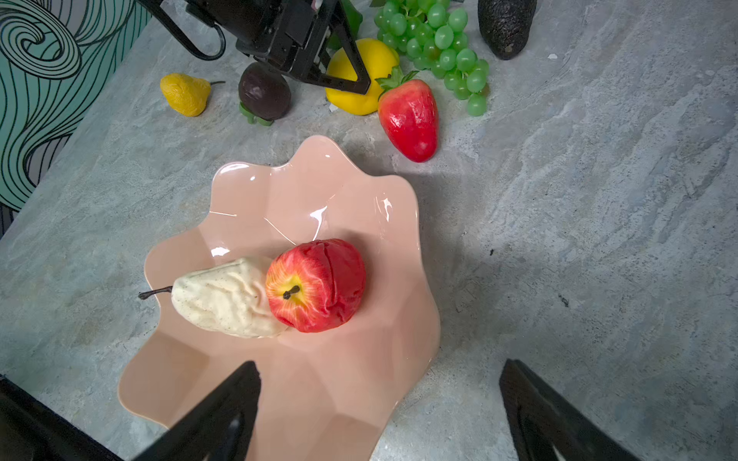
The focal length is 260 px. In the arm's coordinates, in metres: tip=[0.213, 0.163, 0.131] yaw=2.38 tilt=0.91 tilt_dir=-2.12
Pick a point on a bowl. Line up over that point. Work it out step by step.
Bowl: pixel (339, 377)
Going straight down, the gripper lands at: (418, 359)
Gap right in the image ~ -0.059 m
Gap up in the image ~ -0.011 m
Image right, in the arm's axes = (cos(yaw), sin(yaw)) = (cos(2.38), sin(2.38)) = (-0.724, 0.690)
Image up, in the arm's axes = (-sin(yaw), cos(yaw)) = (-0.690, -0.724)
Move = gap right * image right + gap up * image up = -0.059 * (-0.724, 0.690) + (-0.011) * (-0.690, -0.724) = (0.050, -0.033) m
New position = tip + move = (0.213, 0.163) + (0.050, -0.033) = (0.263, 0.130) m
Distance to move = sqrt(0.050**2 + (-0.033)**2) = 0.060 m
Lined up already (within 0.02 m)? 0.060 >= 0.02, so no
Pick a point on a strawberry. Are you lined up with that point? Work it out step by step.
Strawberry: pixel (408, 111)
Going straight down, the gripper lands at: (418, 359)
Gap right in the image ~ 0.011 m (as if seen from straight overhead; perspective puts the point's pixel left of the landing spot)
Gap up in the image ~ 0.198 m
Image right, in the arm's axes = (cos(yaw), sin(yaw)) = (cos(2.38), sin(2.38)) = (-0.724, 0.690)
Image up, in the arm's axes = (-sin(yaw), cos(yaw)) = (-0.690, -0.724)
Move = gap right * image right + gap up * image up = 0.011 * (-0.724, 0.690) + 0.198 * (-0.690, -0.724) = (-0.145, -0.136) m
New position = tip + move = (0.213, 0.163) + (-0.145, -0.136) = (0.068, 0.027) m
Distance to move = sqrt((-0.145)**2 + (-0.136)**2) = 0.199 m
Lined up (within 0.02 m)? 0.199 >= 0.02, so no
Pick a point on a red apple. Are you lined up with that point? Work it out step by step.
Red apple: pixel (316, 276)
Going straight down, the gripper lands at: (418, 359)
Gap right in the image ~ -0.055 m
Gap up in the image ~ 0.050 m
Image right, in the arm's axes = (cos(yaw), sin(yaw)) = (cos(2.38), sin(2.38)) = (-0.724, 0.690)
Image up, in the arm's axes = (-sin(yaw), cos(yaw)) = (-0.690, -0.724)
Move = gap right * image right + gap up * image up = -0.055 * (-0.724, 0.690) + 0.050 * (-0.690, -0.724) = (0.005, -0.074) m
New position = tip + move = (0.213, 0.163) + (0.005, -0.074) = (0.218, 0.089) m
Distance to move = sqrt(0.005**2 + (-0.074)**2) = 0.074 m
Lined up (within 0.02 m)? 0.074 >= 0.02, so no
